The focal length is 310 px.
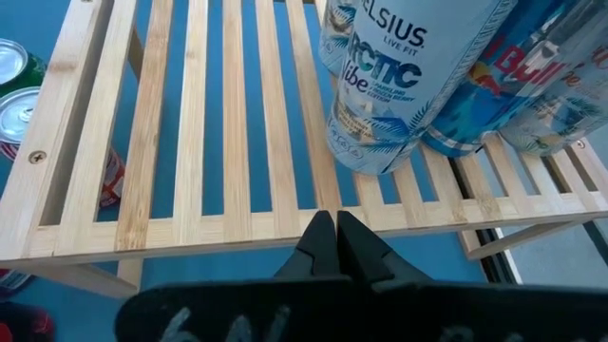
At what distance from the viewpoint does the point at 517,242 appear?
301 mm

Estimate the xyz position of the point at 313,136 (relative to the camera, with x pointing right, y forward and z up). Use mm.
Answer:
(3, 206, 24)

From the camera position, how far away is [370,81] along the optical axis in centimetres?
13.6

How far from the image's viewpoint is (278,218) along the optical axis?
17.5cm

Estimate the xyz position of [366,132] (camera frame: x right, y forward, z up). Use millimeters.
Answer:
(30, 161, 21)

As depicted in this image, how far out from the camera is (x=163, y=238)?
0.520 ft

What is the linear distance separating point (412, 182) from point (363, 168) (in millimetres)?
39

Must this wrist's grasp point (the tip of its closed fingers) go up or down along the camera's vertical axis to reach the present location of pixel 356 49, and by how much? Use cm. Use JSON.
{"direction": "up", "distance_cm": 7.3}

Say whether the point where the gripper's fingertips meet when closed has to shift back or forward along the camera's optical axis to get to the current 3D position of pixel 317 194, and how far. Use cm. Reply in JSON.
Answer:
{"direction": "forward", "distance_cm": 7.8}

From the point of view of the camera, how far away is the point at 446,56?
0.12 metres

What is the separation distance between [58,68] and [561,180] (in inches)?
14.20

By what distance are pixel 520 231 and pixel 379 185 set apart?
18.7 cm

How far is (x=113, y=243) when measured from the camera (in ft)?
0.50

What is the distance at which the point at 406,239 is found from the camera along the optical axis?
0.36m

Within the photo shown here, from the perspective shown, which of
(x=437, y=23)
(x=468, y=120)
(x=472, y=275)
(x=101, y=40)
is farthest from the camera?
(x=472, y=275)

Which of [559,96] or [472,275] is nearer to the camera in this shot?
[559,96]

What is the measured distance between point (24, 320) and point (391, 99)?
32.4 centimetres

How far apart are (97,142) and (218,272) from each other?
0.18 m

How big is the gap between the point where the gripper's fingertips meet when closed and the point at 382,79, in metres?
0.07

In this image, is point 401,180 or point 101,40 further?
point 101,40

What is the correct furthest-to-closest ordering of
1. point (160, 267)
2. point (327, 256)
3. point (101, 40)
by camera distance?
point (160, 267), point (101, 40), point (327, 256)

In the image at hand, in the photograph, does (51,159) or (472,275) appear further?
(472,275)

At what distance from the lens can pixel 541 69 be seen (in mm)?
144

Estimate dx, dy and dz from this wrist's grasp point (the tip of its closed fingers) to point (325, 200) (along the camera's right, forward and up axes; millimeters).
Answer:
(0, 76, 1)

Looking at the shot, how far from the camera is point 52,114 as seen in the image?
0.591 feet

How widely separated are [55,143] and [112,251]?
0.07 metres

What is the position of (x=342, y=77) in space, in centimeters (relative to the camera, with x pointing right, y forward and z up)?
(1.7, 15.7, 4.9)
